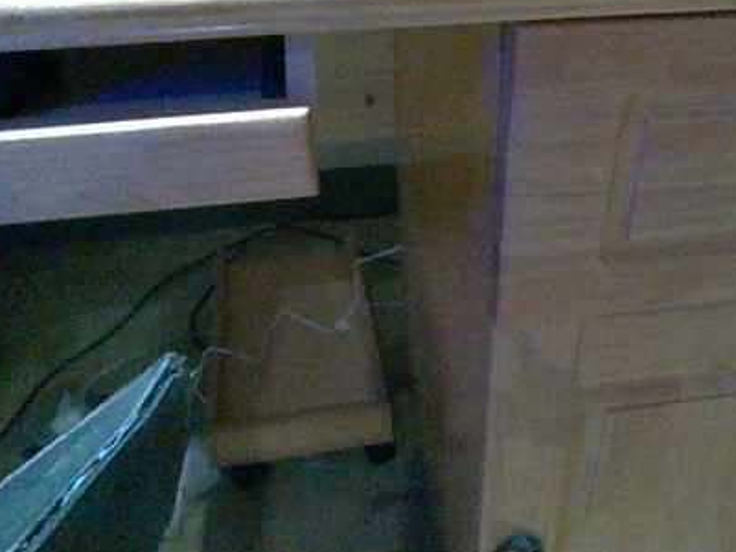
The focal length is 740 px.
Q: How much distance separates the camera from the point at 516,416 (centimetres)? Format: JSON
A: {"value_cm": 51.8}
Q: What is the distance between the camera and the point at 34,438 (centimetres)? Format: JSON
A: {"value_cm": 129.7}
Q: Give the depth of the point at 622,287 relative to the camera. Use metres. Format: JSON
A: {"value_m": 0.449}
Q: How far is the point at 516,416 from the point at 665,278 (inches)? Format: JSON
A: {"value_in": 5.7}
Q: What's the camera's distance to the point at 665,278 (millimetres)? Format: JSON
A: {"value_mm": 447}
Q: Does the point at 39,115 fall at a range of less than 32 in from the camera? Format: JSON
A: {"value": true}
